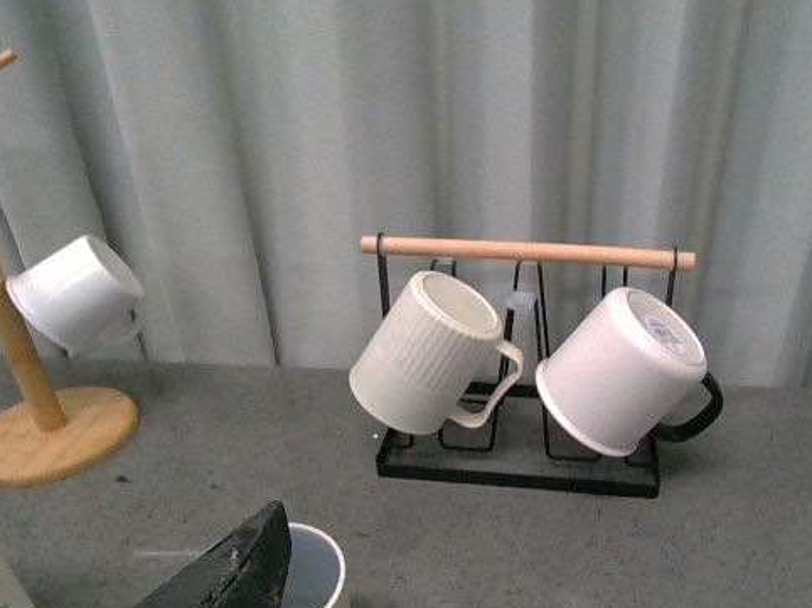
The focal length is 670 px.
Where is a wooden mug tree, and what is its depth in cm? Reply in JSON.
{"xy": [53, 435], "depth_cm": 57.6}
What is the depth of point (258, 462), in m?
0.559
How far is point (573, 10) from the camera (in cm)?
54.2
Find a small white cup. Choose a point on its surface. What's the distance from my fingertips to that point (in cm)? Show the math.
Where the fingertips would meet: at (550, 519), depth ≈ 10.0 cm
Small white cup: at (80, 293), depth ≈ 50.8 cm
Ahead = object depth - fingertip depth = 50.8 - 10.0 = 40.8 cm
Right of the fingertips ≈ -32.7 cm
Down from the fingertips ≈ -8.0 cm
Straight-line distance = √(ahead² + right² + down²) = √(40.8² + (-32.7)² + (-8.0)²) = 52.9 cm
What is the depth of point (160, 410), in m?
0.626
